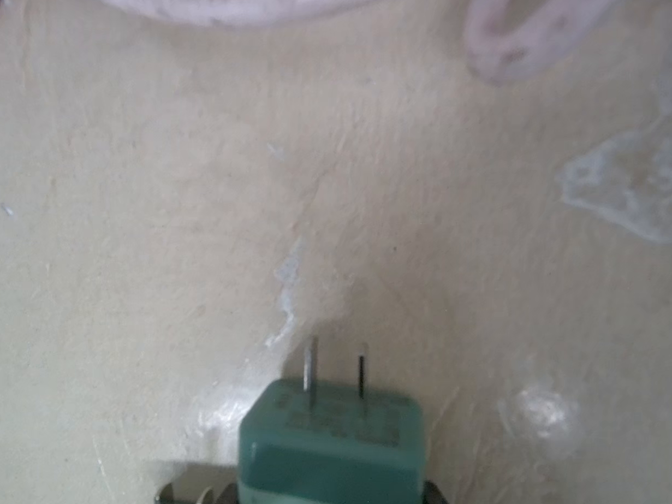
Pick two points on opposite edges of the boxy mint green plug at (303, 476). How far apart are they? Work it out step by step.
Real size ≈ 3.9 cm
Edge pixels: (238, 465), (421, 496)
Size in pixels = √((421 − 238)² + (496 − 465)²) = 186 px
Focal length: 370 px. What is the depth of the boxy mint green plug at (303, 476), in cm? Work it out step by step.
Distance from the camera = focal length × real size / size in pixels = 370 × 3.9 / 186 = 7.8 cm
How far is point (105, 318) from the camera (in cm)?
11.4
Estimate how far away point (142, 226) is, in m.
0.105
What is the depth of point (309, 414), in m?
0.087
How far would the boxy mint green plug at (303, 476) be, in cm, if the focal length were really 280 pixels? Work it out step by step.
Distance from the camera = focal length × real size / size in pixels = 280 × 3.9 / 186 = 5.9 cm
